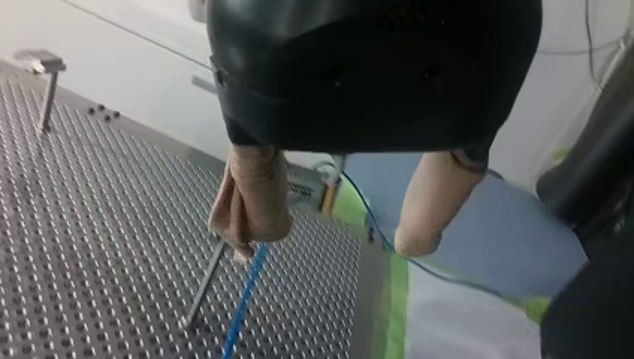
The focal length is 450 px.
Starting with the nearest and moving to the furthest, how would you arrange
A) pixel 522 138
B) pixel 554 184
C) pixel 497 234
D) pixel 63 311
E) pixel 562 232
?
pixel 63 311 < pixel 497 234 < pixel 562 232 < pixel 554 184 < pixel 522 138

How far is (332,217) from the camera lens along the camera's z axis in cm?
81.4

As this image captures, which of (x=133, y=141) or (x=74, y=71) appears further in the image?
(x=74, y=71)

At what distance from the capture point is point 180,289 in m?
0.498

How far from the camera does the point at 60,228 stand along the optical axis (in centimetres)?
50.4

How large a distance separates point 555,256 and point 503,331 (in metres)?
0.407

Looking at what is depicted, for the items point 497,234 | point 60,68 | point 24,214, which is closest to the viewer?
point 24,214

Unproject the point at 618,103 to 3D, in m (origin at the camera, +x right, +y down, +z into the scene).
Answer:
(0.745, -0.226, 1.146)

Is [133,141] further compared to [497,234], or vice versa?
[497,234]

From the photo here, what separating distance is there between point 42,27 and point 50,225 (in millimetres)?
977

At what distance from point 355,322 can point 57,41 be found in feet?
3.791

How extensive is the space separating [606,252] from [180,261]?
0.652 meters

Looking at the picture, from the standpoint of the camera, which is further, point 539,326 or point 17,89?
point 539,326

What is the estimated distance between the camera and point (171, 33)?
1.214 meters

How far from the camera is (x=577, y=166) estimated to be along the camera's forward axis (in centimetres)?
118.3

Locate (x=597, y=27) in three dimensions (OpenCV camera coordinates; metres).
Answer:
(0.753, -0.454, 1.244)

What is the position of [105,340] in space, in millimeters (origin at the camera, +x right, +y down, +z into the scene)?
(-193, 130, 405)

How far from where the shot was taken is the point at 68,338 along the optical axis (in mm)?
391

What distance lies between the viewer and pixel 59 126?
69.0 centimetres

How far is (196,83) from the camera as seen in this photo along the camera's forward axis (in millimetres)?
1232

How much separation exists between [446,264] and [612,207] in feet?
1.783

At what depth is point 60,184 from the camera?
0.569 metres

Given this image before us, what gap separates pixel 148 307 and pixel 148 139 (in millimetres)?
396
